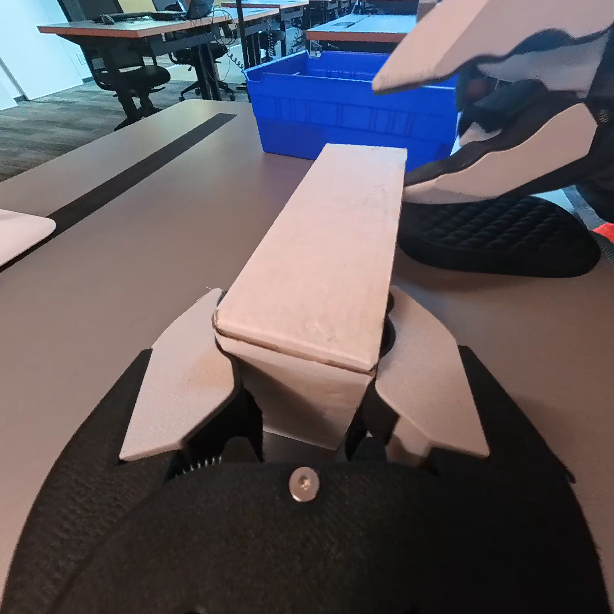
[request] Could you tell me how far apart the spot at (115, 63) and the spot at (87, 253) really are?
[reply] Taking depth into account, the spot at (115, 63) and the spot at (87, 253) are 2455 mm apart.
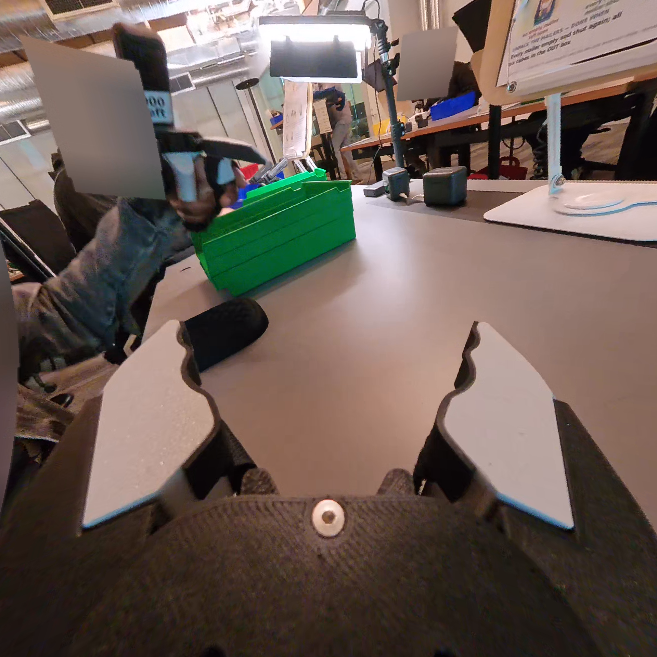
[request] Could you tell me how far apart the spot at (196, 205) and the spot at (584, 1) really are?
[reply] Taking depth into account, the spot at (196, 205) and the spot at (584, 1) are 482 mm apart.
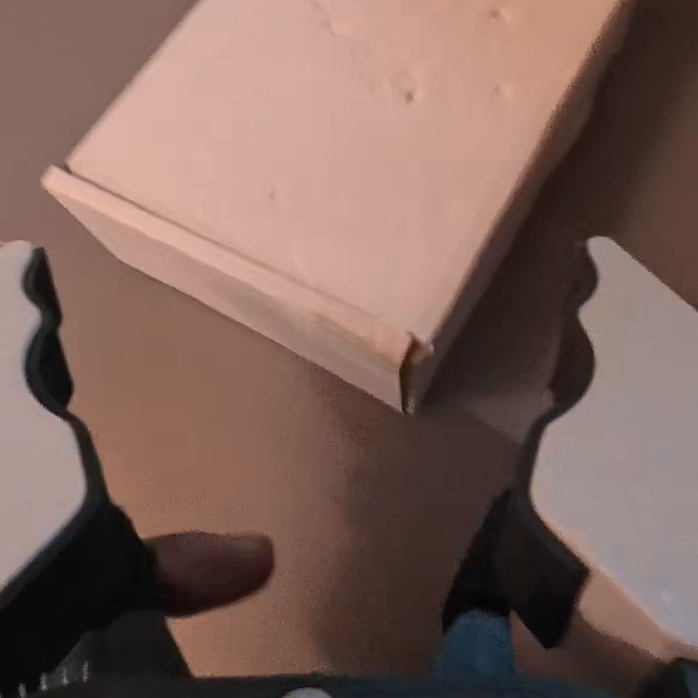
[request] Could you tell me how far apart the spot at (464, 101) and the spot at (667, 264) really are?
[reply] Taking depth into account, the spot at (464, 101) and the spot at (667, 264) are 84 mm apart.
